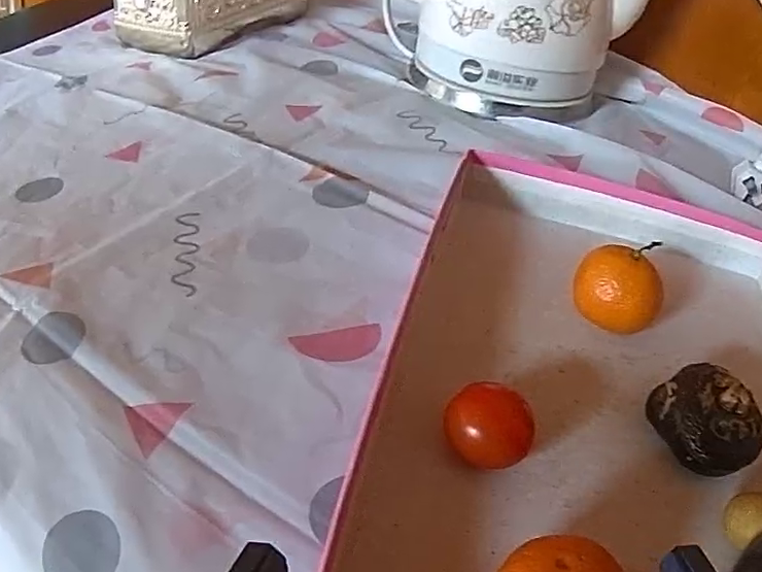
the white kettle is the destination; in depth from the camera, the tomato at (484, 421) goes farther
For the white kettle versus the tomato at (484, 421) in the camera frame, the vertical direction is up.
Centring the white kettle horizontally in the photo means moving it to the left.
